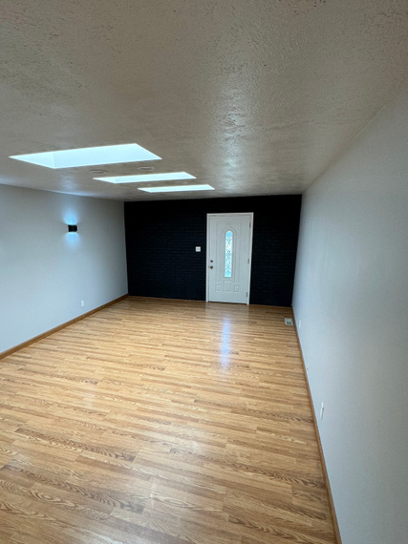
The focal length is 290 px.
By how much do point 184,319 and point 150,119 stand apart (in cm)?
428

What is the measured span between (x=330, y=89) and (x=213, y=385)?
9.13ft

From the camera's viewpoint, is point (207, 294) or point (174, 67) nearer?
point (174, 67)

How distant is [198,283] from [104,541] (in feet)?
17.4

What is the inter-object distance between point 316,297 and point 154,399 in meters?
1.99

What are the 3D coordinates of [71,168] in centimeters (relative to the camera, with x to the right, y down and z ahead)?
(-123, -93, 268)

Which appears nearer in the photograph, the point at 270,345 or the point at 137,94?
the point at 137,94

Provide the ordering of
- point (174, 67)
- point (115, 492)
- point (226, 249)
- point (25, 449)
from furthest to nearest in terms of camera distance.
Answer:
point (226, 249) > point (25, 449) > point (115, 492) > point (174, 67)

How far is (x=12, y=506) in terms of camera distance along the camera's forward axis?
162cm

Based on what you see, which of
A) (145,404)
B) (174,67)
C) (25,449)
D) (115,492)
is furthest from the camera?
(145,404)

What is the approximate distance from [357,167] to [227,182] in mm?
2230

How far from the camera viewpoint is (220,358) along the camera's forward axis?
12.7ft

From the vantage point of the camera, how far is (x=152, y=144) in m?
2.01

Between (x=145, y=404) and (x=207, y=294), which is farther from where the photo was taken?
(x=207, y=294)

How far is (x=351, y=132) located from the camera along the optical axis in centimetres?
194

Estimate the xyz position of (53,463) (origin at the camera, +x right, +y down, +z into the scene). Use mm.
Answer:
(-1138, 1454, 1972)

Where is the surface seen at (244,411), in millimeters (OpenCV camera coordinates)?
(375, 1359, 2724)

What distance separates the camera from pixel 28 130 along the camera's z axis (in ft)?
5.36

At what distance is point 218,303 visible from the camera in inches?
255

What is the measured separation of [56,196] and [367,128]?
4.40 m

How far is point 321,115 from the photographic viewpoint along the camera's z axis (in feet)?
5.29

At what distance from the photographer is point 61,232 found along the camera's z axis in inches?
188

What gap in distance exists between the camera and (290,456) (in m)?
2.20
